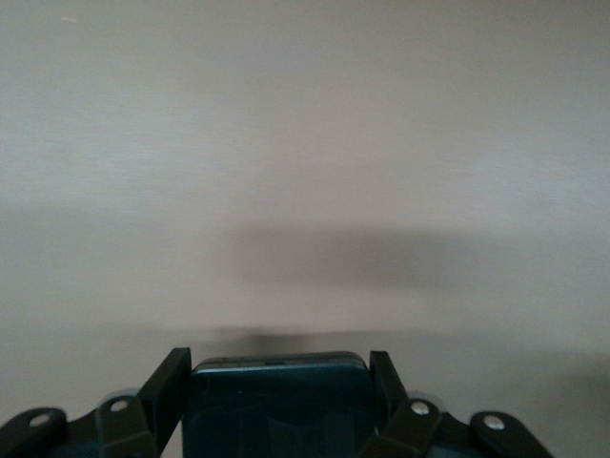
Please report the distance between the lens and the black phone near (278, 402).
13.4 cm.
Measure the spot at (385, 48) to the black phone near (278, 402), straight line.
17.6 cm.
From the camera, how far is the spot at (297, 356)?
14.5 cm.
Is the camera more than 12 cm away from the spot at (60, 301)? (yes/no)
Yes.
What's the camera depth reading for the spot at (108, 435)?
9.7 cm.
